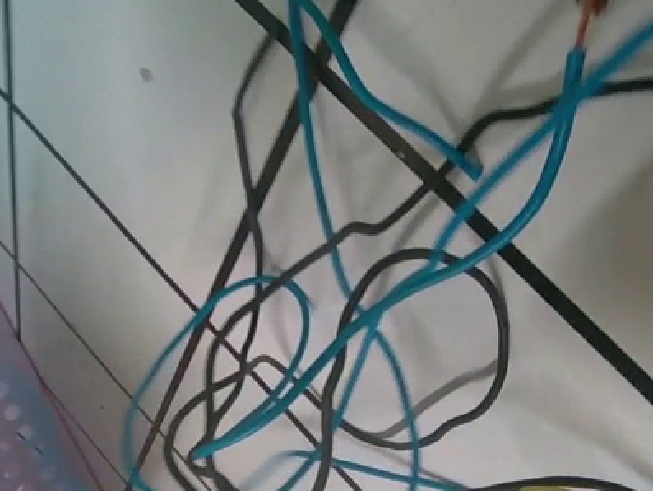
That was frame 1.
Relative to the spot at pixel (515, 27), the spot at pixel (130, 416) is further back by 19 centimeters.
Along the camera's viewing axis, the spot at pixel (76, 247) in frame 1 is 24 centimeters out.
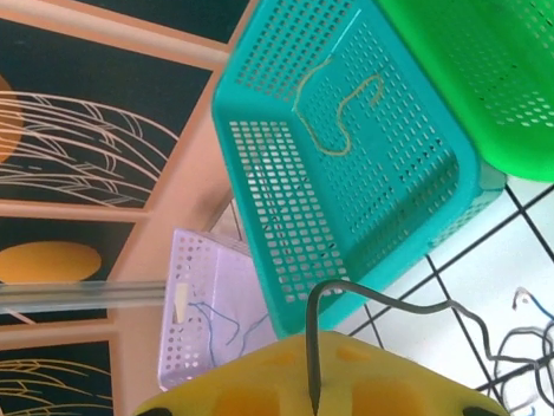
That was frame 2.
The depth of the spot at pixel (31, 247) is 81 centimeters.
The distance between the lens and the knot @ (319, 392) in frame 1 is 17 centimeters.
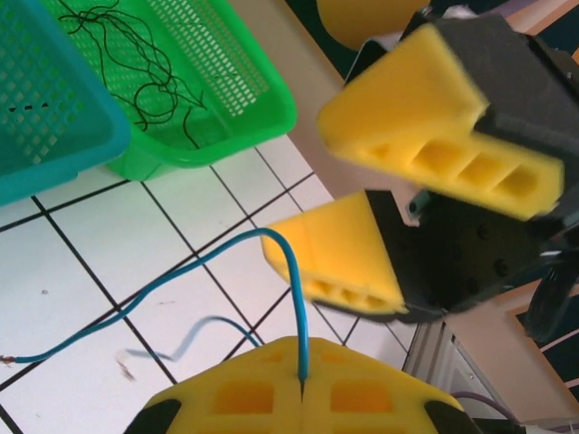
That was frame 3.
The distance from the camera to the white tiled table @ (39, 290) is 30 centimeters.
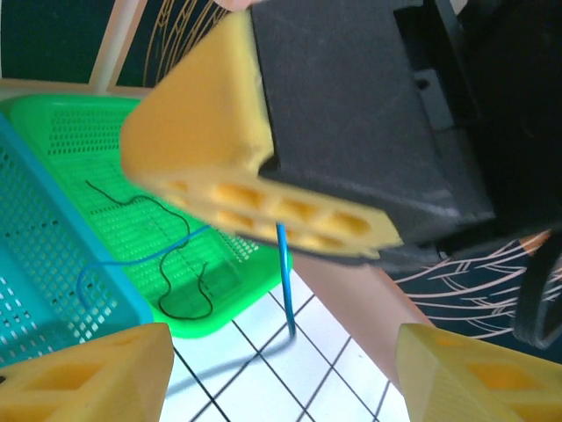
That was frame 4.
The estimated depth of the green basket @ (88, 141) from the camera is 52 centimeters.
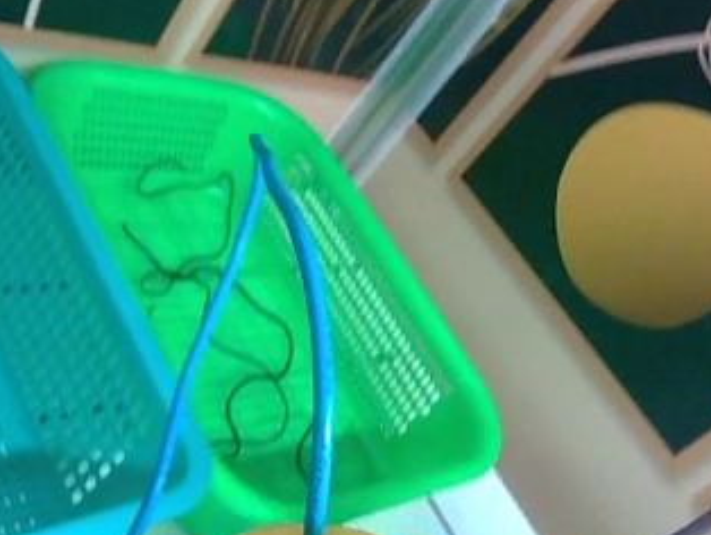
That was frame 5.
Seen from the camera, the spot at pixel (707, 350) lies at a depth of 71 centimeters.
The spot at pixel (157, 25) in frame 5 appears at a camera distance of 66 centimeters.
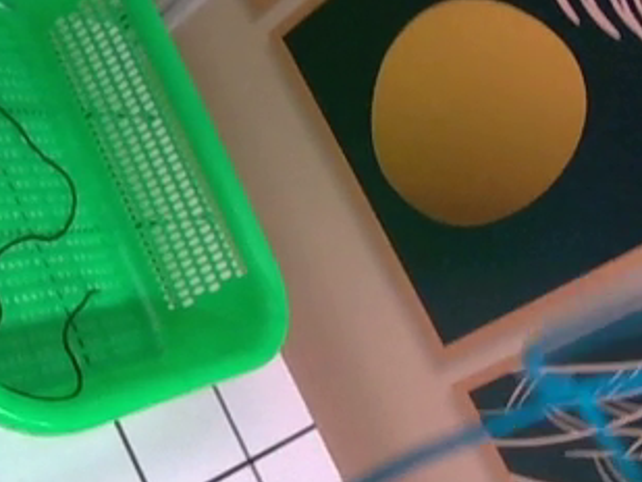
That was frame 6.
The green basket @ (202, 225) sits 59 centimeters from the camera.
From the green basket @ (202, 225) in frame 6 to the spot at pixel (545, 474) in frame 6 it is 34 centimeters.
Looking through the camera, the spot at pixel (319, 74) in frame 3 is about 64 centimeters away.
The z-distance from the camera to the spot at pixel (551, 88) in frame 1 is 10 centimeters.
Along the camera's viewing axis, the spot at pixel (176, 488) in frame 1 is 29 centimeters out.
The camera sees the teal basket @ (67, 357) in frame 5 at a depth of 51 centimeters.
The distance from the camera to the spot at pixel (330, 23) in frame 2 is 53 centimeters.
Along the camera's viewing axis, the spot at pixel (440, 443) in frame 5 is 65 centimeters out.
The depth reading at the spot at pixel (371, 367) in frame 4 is 62 centimeters.
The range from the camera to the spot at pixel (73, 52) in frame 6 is 64 centimeters.
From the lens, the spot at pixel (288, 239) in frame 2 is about 50 centimeters away.
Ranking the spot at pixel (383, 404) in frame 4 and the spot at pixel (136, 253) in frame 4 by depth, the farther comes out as the spot at pixel (383, 404) in frame 4.
